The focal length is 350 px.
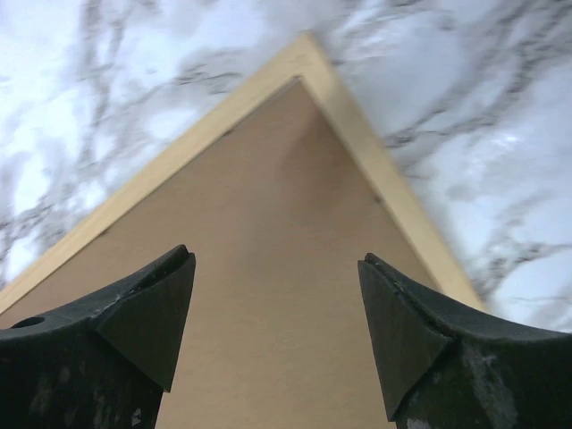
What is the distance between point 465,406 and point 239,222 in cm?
19.3

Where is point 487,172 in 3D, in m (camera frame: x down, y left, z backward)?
(-0.025, -0.112, -0.196)

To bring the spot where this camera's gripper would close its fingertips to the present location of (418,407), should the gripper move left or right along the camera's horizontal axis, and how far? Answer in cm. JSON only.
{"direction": "right", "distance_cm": 3.8}

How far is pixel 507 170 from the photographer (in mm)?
193

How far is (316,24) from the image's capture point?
0.191 m

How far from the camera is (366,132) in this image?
8.00 inches

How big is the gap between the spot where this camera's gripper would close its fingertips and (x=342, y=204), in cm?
8.9

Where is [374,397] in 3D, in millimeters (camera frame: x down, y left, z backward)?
(139, -66, -269)

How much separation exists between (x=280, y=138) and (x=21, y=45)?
0.191m

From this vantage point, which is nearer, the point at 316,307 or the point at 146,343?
the point at 146,343

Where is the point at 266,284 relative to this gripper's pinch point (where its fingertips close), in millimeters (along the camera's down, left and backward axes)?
(30, 10, -108)

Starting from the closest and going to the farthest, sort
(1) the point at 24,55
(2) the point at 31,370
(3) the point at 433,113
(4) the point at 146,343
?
1. (2) the point at 31,370
2. (4) the point at 146,343
3. (3) the point at 433,113
4. (1) the point at 24,55

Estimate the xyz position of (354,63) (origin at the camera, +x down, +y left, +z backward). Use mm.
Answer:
(-85, -36, -193)

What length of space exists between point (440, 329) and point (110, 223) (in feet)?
0.841

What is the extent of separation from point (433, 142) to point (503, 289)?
10.3 centimetres

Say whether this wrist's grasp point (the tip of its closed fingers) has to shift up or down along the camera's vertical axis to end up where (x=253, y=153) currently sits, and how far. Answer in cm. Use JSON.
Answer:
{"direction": "up", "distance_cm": 6.0}

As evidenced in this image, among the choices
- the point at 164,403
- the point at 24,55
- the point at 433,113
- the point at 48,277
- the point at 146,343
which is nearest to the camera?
the point at 146,343

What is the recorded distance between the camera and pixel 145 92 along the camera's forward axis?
0.745 ft

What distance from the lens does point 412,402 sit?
0.293 feet

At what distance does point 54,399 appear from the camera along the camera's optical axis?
66 mm

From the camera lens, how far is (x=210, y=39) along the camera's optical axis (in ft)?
0.677

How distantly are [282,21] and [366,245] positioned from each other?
0.143 m

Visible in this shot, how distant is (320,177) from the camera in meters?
0.220

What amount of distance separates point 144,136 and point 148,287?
16.0 cm

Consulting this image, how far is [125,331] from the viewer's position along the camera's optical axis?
9.3 centimetres

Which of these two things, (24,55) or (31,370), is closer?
(31,370)
